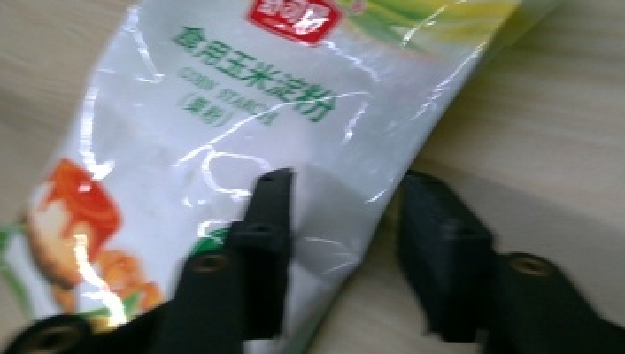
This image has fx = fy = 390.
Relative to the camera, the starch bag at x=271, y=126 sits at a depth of 10.0 cm.
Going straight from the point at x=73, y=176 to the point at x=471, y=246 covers 11.8 cm.
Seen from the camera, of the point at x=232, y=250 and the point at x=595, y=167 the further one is the point at x=595, y=167.
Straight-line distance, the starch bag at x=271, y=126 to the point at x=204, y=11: 6.9 cm.
